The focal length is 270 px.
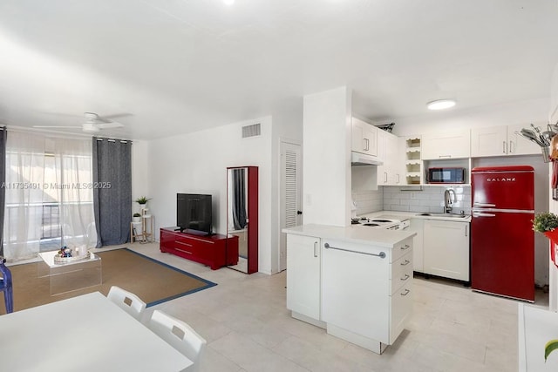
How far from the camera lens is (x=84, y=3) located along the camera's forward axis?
1595 mm

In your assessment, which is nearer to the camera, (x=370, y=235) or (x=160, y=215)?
(x=370, y=235)

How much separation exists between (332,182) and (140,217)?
17.2ft

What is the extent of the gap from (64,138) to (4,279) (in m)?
4.08

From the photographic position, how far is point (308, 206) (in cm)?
321

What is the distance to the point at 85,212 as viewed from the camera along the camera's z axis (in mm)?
5750

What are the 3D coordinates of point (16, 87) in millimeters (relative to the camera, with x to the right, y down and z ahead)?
(-2866, -1074, 2990)

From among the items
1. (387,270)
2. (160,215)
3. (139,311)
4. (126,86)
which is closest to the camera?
(139,311)

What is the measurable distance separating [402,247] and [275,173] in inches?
90.4

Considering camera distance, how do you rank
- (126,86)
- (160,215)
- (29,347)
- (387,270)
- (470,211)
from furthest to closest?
(160,215) → (470,211) → (126,86) → (387,270) → (29,347)

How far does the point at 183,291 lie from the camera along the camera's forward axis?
11.6 ft

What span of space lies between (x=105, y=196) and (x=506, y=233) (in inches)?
279

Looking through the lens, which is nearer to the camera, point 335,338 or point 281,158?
point 335,338

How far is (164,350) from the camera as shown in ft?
3.59

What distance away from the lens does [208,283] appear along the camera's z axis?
3.82 metres

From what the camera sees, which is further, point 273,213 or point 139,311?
point 273,213

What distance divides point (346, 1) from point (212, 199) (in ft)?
13.6

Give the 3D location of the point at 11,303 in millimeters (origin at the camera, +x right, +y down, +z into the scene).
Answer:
(-2354, 1037, 2416)

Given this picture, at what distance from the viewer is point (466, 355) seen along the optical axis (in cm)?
221

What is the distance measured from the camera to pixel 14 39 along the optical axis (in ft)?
6.56

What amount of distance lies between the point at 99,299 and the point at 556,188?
3281 millimetres

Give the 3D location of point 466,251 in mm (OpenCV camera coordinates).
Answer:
(2463, 861, 3613)

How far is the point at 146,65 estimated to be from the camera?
245 cm
